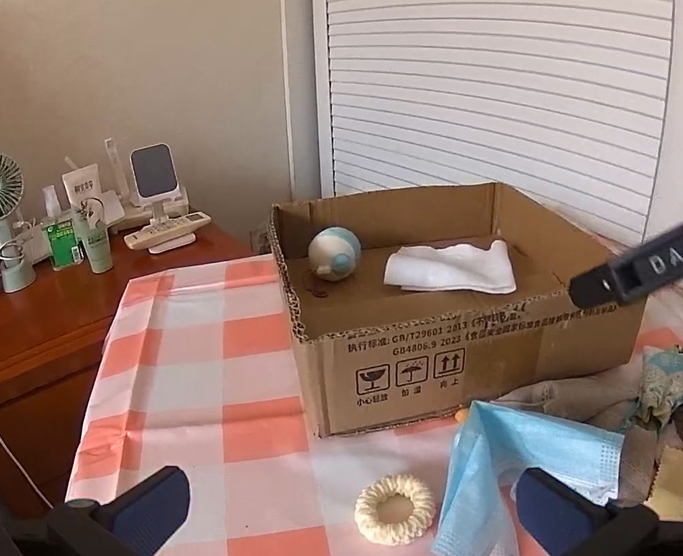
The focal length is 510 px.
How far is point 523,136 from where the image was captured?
656 mm

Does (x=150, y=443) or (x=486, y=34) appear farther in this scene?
(x=486, y=34)

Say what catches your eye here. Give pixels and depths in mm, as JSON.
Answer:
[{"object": "pink-and-white checked tablecloth", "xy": [237, 438], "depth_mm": 303}, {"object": "open brown cardboard box", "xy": [466, 356], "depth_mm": 292}]

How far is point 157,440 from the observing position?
299 millimetres

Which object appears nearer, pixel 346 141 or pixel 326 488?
pixel 326 488

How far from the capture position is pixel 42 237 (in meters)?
0.692

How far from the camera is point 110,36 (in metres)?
0.772

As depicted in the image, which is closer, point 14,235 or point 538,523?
point 538,523

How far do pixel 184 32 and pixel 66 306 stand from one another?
0.569m

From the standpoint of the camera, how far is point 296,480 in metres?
0.274

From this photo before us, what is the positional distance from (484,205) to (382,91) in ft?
1.441

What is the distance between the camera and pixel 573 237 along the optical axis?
0.399 m

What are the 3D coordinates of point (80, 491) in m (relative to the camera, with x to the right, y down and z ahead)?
(-0.166, 0.128, 0.265)

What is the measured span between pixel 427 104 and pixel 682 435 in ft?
2.150

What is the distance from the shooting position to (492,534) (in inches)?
7.94

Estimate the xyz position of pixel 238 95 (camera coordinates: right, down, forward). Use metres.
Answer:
(-0.206, -0.373, 0.965)

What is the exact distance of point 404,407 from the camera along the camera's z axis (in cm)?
29.9

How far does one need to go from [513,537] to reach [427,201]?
0.354m
